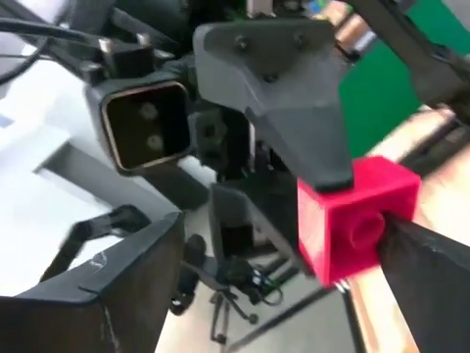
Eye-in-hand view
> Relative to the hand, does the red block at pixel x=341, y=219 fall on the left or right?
right
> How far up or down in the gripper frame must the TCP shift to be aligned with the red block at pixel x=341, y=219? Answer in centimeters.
up 1.1 centimetres
